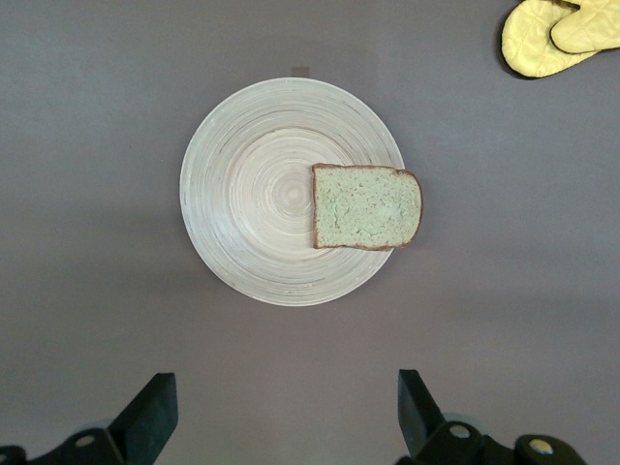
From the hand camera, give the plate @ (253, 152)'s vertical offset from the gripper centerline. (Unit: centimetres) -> up: 14.6 centimetres
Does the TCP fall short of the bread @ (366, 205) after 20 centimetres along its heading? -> yes
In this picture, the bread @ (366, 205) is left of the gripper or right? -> right
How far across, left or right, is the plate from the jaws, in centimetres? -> left: 7.2 centimetres
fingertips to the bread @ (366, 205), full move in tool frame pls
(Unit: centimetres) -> right: 8.0 centimetres, then up: 7.4 centimetres, then forward: 33.6 centimetres
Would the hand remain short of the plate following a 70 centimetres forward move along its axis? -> no
